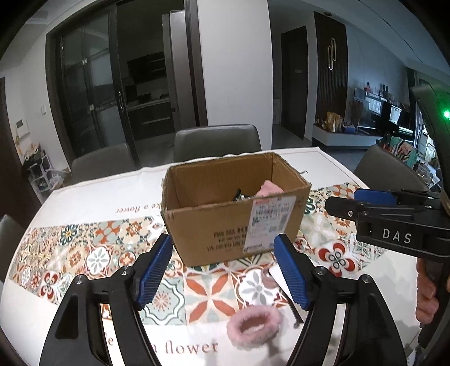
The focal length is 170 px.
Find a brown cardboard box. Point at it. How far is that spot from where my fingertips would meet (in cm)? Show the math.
Where the fingertips would meet: at (222, 236), depth: about 13.1 cm
Brown cardboard box: at (207, 225), depth: about 24.9 cm
Ahead = object depth - fingertip depth = 24.9 - 13.1 = 11.8 cm
Right of the fingertips: about -2.3 cm
Down from the fingertips: about 1.5 cm
Straight-line distance = sqrt(ahead^2 + right^2 + down^2) = sqrt(11.8^2 + (-2.3)^2 + 1.5^2) = 12.1 cm
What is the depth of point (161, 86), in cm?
284.6
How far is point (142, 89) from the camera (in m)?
2.817
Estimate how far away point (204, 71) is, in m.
1.116
